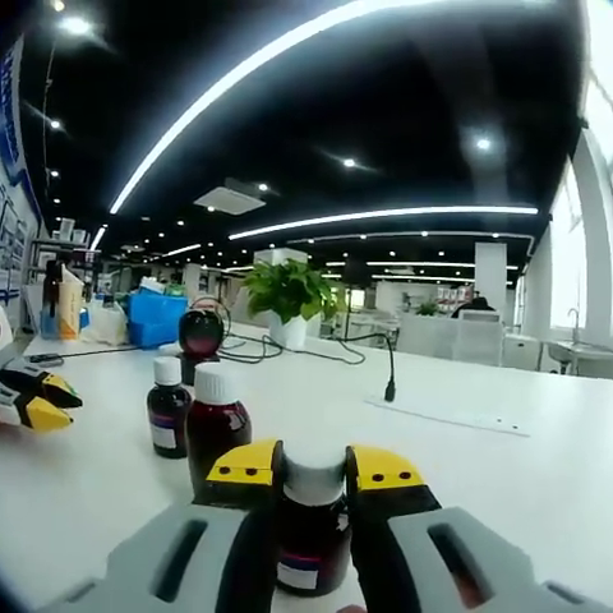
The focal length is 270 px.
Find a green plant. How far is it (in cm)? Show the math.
Location: (287, 287)
Edges: (249, 295), (331, 288)
Span in pixels = sqrt((331 - 249)^2 + (295 - 288)^2) = 82 px
True span: about 28.2 cm
Distance = focal length * true span / span in pixels = 270 * 28.2 / 82 = 92.9 cm
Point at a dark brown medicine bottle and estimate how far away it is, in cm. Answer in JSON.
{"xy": [219, 427], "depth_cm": 15.0}
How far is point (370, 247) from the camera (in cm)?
525.9
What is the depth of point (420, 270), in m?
4.899
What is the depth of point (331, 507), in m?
0.095
